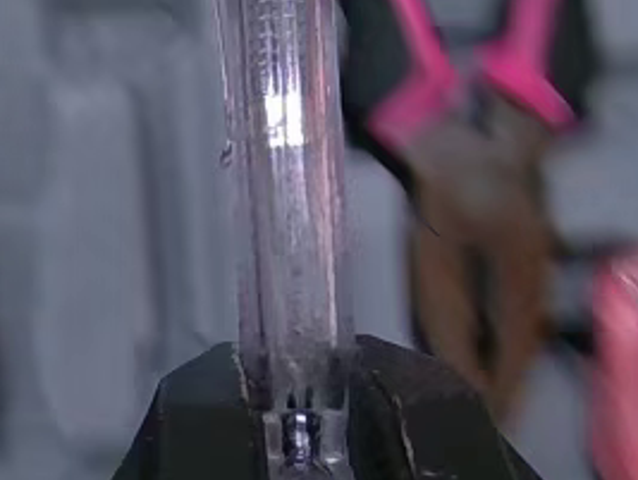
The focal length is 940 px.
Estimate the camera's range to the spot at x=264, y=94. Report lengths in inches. Looks like 3.8 inches.
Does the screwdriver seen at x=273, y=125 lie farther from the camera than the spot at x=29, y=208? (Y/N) N
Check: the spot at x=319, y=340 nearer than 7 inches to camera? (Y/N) Y
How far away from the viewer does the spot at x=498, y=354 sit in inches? The camera is 7.0 inches from the spot at x=498, y=354.
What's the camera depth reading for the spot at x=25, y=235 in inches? Close to 6.5 inches.
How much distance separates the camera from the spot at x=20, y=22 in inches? 6.7 inches, roughly.
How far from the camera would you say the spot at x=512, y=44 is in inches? I'd estimate 7.0 inches.
